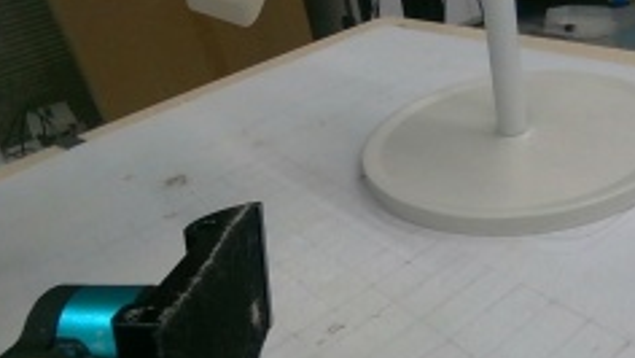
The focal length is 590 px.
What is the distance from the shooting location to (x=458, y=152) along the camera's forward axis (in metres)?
0.372

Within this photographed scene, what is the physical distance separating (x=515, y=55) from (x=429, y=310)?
175 mm

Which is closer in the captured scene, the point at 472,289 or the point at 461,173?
the point at 472,289

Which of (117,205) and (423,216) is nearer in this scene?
(423,216)

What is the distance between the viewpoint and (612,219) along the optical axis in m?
0.288

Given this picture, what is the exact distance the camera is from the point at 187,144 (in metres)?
0.538

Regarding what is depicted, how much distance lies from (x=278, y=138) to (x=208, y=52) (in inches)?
61.74

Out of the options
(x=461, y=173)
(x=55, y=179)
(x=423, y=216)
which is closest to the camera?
(x=423, y=216)

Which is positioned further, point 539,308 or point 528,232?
point 528,232

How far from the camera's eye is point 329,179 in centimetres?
41.1

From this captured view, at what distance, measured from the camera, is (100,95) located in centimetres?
188.0

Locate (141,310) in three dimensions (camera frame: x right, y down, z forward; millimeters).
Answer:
(-20, 16, 71)

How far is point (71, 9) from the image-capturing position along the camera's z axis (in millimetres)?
1765

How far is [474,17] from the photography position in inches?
99.04

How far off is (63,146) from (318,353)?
44.3 centimetres

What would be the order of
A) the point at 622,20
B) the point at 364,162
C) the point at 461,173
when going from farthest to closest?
the point at 622,20
the point at 364,162
the point at 461,173

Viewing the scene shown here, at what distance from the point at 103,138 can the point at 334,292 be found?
1.269 ft

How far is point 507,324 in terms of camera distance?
0.246 metres

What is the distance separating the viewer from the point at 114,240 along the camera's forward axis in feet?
1.357

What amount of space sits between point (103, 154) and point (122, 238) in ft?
0.580

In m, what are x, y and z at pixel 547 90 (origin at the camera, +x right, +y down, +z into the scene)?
(0.173, -0.067, 0.423)

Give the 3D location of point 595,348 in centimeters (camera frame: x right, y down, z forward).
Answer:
(11.3, 6.9, 22.0)

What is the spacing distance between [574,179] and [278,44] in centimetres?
187.3
